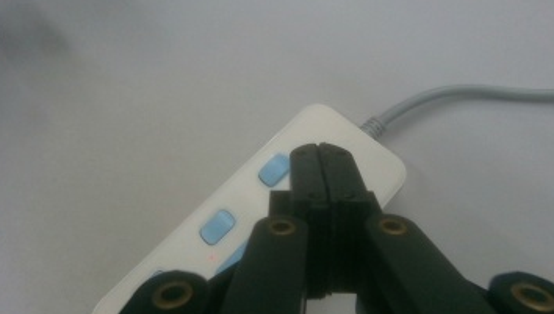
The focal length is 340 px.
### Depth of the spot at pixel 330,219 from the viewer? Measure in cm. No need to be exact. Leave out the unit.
8

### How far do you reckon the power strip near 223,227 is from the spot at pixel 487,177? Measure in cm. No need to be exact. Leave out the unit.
16

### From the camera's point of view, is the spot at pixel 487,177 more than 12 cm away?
yes

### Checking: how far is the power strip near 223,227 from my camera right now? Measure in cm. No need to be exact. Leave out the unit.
18

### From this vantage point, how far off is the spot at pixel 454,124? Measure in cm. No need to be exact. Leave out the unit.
22

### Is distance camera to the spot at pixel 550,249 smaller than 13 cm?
no

